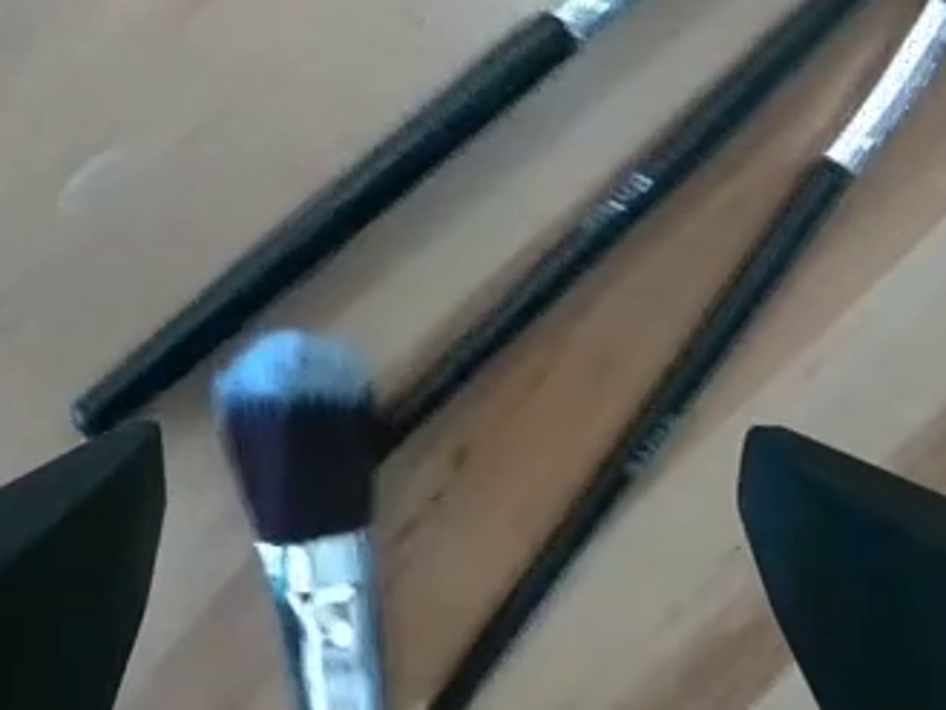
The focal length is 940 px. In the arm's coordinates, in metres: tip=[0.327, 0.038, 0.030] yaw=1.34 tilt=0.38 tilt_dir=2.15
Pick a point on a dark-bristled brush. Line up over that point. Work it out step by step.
Dark-bristled brush: at (303, 449)
Going straight down, the gripper lands at: (413, 437)
Offset right in the image ~ -0.018 m
Offset up in the image ~ 0.001 m
Image right, in the arm's axes = (cos(yaw), sin(yaw)) = (cos(1.34), sin(1.34)) = (0.229, 0.973)
Image up, in the arm's axes = (-sin(yaw), cos(yaw)) = (-0.973, 0.229)
Move = offset right * image right + offset up * image up = -0.018 * (0.229, 0.973) + 0.001 * (-0.973, 0.229) = (-0.005, -0.017) m
New position = tip + move = (0.327, 0.038) + (-0.005, -0.017) = (0.322, 0.021) m
Length of the move = sqrt((-0.005)**2 + (-0.017)**2) = 0.018 m
Lined up to begin with (within 0.02 m)? 0.018 < 0.02, so yes
